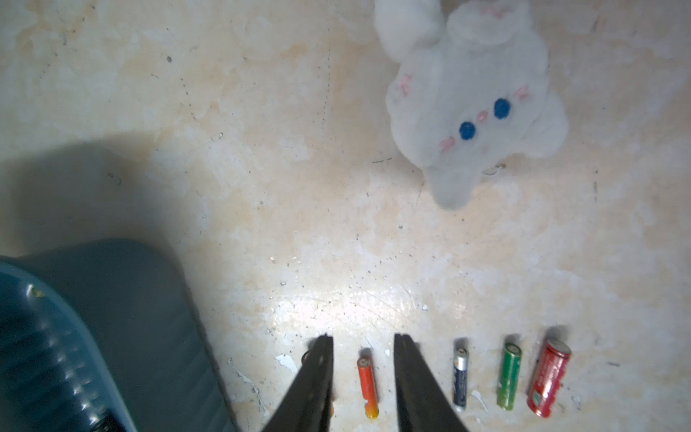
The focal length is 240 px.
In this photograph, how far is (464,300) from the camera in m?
0.161

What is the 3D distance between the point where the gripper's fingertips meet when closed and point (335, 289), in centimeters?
7.7

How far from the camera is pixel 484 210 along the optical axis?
5.84 inches

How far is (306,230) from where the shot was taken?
0.163m

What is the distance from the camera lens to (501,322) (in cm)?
16.1

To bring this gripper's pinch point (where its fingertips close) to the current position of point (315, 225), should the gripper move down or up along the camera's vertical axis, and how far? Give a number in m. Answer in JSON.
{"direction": "up", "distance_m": 0.043}

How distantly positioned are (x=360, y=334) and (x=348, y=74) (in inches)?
6.33

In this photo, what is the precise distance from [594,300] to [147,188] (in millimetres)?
304

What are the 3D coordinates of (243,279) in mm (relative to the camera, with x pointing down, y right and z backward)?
(45, -78, -177)

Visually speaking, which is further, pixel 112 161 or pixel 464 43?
pixel 112 161

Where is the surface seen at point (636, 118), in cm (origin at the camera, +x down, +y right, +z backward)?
(-4.7, 15.4, -13.0)

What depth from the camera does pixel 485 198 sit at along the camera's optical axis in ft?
0.482

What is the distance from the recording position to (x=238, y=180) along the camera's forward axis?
162 mm

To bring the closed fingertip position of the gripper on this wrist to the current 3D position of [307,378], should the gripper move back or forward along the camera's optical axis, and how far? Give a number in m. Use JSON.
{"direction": "back", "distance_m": 0.024}

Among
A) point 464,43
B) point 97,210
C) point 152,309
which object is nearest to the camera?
point 464,43

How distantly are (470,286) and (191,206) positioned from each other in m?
0.196

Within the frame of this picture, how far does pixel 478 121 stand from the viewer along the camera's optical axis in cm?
10.3

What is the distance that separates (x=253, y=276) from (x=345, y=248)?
7.1 cm

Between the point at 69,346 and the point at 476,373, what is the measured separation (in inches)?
12.77

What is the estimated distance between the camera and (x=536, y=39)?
0.099m

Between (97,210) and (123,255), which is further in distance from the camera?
(97,210)

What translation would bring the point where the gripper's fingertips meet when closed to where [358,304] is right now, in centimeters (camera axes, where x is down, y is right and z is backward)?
(0.9, 0.1, -7.6)

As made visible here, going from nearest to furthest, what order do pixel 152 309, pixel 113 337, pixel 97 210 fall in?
pixel 113 337, pixel 152 309, pixel 97 210

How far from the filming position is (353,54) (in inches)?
5.46

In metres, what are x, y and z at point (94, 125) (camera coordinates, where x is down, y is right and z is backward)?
(-0.055, -0.175, -0.165)

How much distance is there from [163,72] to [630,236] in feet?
0.980
